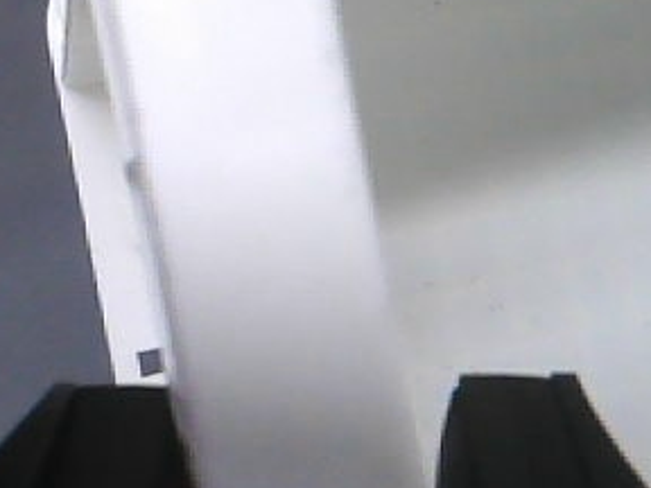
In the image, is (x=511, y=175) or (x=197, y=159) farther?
(x=511, y=175)

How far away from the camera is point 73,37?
38.3 cm

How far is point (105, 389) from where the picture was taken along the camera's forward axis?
0.349 feet

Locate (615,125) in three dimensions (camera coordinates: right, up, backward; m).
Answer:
(0.083, 0.034, -0.319)

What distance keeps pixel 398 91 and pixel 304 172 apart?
8.63 inches

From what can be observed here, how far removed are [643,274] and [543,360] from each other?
0.127 feet

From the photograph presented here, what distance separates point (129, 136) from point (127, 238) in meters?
0.361

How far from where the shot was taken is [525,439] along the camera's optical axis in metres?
0.097

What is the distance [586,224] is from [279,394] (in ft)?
0.795

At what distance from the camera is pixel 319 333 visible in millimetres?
87

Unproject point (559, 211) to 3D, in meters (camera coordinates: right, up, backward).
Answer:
(0.066, 0.009, -0.314)

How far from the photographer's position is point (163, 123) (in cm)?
8.4

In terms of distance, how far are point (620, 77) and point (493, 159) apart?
0.046 meters

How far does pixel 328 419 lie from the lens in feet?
0.285

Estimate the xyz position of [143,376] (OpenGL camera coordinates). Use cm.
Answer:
(-6.8, -5.0, -42.4)

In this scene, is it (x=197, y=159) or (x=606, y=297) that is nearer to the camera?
(x=197, y=159)

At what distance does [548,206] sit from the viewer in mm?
314

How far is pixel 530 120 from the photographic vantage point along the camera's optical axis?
1.020 feet

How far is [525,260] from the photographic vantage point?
0.312 metres

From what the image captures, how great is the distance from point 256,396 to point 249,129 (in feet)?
0.067
